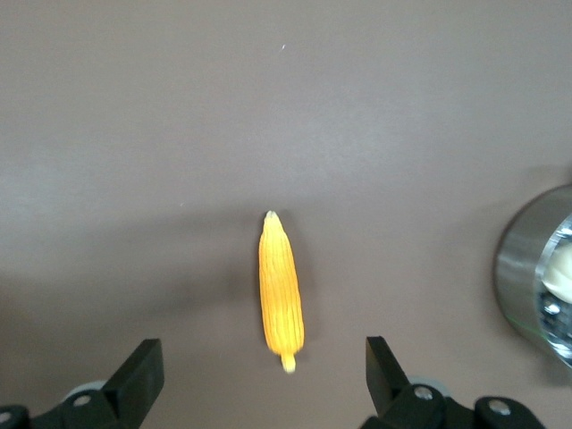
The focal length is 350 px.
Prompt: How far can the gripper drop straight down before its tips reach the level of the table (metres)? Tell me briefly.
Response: The fingertips are 0.287 m off the table.

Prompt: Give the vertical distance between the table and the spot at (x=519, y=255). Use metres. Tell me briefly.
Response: Relative to the table, the height of the spot at (x=519, y=255) is 0.035 m.

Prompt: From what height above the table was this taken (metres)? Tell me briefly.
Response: The lens's height over the table is 0.443 m.

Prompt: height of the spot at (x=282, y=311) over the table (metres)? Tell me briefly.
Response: Relative to the table, the height of the spot at (x=282, y=311) is 0.049 m.

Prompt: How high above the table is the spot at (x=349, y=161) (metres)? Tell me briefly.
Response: Relative to the table, the height of the spot at (x=349, y=161) is 0.000 m.

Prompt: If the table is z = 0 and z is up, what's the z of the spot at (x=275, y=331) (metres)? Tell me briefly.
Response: The spot at (x=275, y=331) is 0.049 m above the table.

